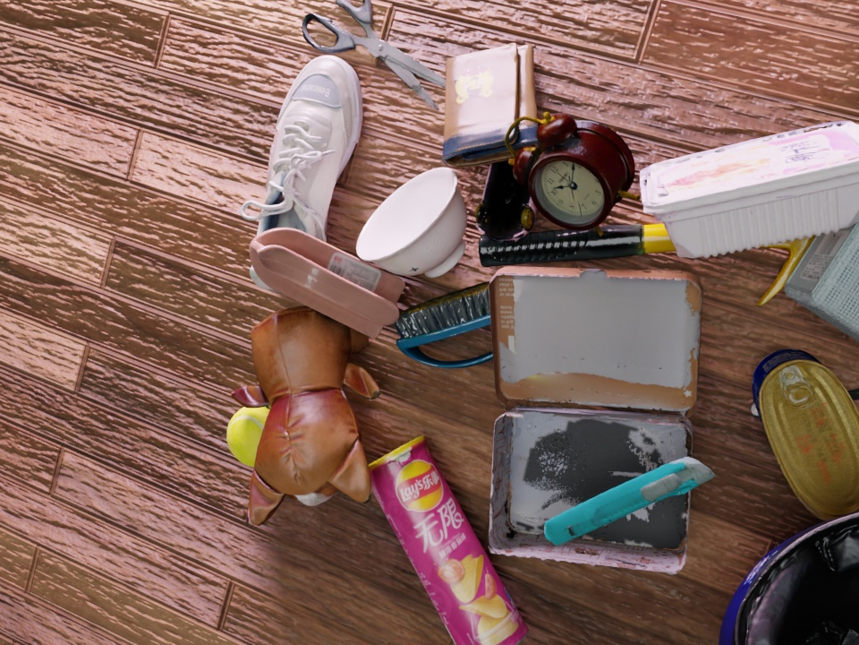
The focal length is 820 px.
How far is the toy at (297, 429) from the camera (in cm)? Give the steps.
Opposite edges: (311, 309), (312, 504)
Actual span across the view ~ 18.6 cm
Span in pixels = sqrt((312 - 311)**2 + (504 - 309)**2) = 195 px
Distance = focal length * actual span / span in pixels = 820 * 18.6 / 195 = 78.2 cm
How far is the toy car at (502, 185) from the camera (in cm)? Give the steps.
Opposite edges: (518, 127), (513, 239)
Actual span across the view ~ 10.4 cm
Span in pixels = sqrt((518 - 513)**2 + (239 - 127)**2) = 112 px
Distance = focal length * actual span / span in pixels = 820 * 10.4 / 112 = 76.1 cm
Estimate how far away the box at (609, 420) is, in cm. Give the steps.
Opposite edges: (595, 269), (595, 566)
Actual span across the view ~ 26.1 cm
Span in pixels = 566 - 269 = 297 px
Distance = focal length * actual span / span in pixels = 820 * 26.1 / 297 = 72.1 cm
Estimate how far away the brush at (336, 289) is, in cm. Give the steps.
Opposite edges: (249, 245), (399, 315)
Actual span across the view ~ 15.2 cm
Span in pixels = sqrt((399 - 249)**2 + (315 - 245)**2) = 166 px
Distance = focal length * actual span / span in pixels = 820 * 15.2 / 166 = 75.1 cm
